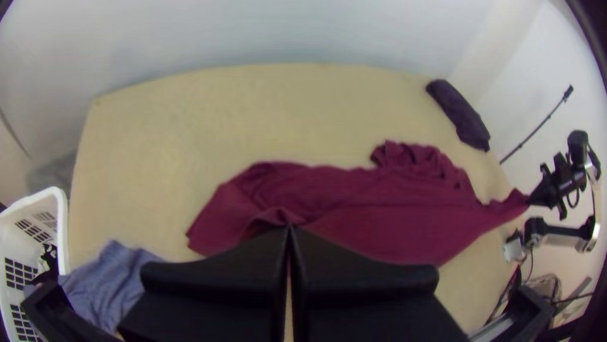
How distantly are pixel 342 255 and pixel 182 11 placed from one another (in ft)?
1.634

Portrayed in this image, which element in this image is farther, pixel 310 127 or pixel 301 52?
pixel 301 52

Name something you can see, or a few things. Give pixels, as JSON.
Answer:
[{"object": "blue-grey cloth", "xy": [107, 279]}, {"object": "white basket", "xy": [62, 216]}]

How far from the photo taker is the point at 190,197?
0.290 metres

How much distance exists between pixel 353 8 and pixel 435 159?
0.437 meters

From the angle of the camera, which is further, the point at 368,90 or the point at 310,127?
the point at 368,90

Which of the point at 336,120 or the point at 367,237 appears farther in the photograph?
the point at 336,120

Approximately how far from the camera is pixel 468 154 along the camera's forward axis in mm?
493

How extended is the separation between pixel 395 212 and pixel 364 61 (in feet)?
1.781

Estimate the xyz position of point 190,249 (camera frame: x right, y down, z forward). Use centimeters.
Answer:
(-12.9, 9.7, 25.5)

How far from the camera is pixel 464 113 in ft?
1.762

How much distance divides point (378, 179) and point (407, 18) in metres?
0.588

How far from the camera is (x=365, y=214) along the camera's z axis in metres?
0.311

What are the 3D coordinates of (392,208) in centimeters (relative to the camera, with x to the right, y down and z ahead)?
(17.0, 5.5, 32.5)

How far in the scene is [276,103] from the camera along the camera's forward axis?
0.416 metres

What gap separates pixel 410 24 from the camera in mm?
520

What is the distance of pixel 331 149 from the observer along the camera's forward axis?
38.2 centimetres

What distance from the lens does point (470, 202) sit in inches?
13.93
